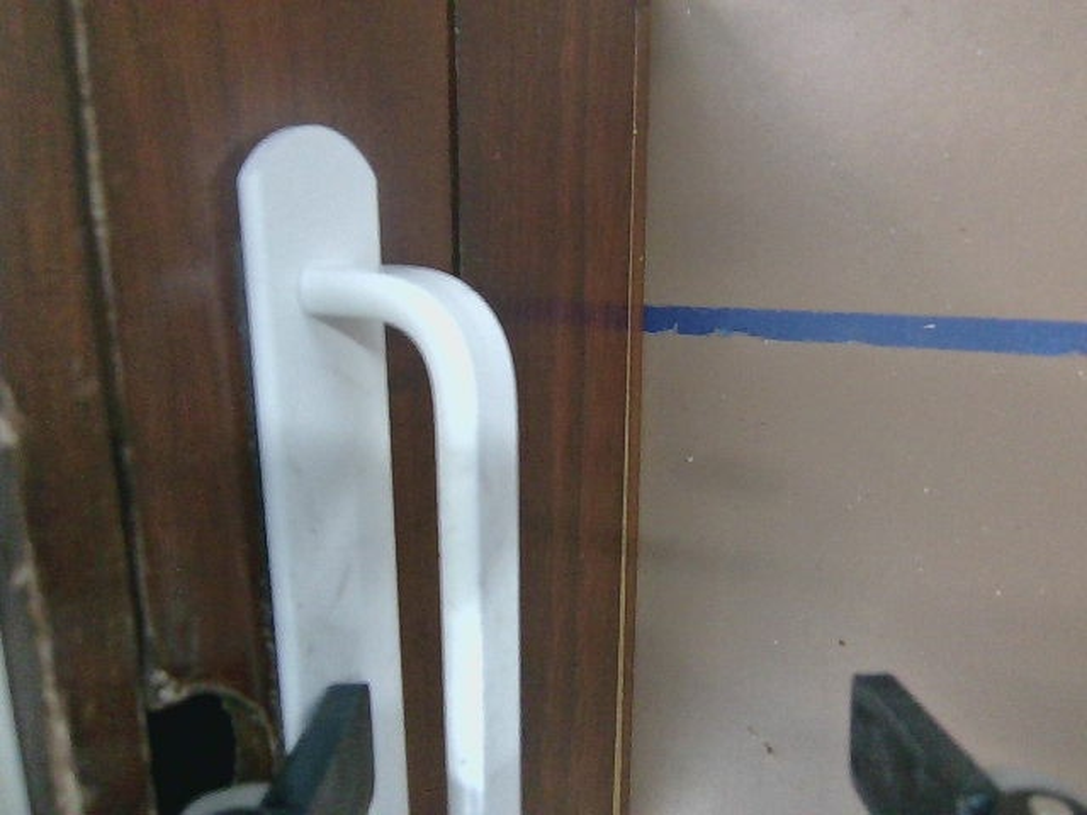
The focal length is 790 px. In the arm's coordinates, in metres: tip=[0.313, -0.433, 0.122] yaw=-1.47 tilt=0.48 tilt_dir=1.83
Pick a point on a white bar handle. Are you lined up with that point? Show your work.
White bar handle: at (457, 542)
Going straight down, the gripper lands at: (606, 697)
Gap right in the image: about -0.008 m
Gap up in the image: about 0.045 m
Image right, in the arm's axes = (cos(yaw), sin(yaw)) = (cos(-1.47), sin(-1.47)) = (0.101, -0.995)
Image up, in the arm's axes = (-sin(yaw), cos(yaw)) = (0.995, 0.101)
Move = gap right * image right + gap up * image up = -0.008 * (0.101, -0.995) + 0.045 * (0.995, 0.101) = (0.044, 0.013) m
New position = tip + move = (0.313, -0.433) + (0.044, 0.013) = (0.357, -0.420) m
Distance to move = sqrt(0.044^2 + 0.013^2) = 0.046 m
Lined up (within 0.02 m)? 0.046 >= 0.02, so no
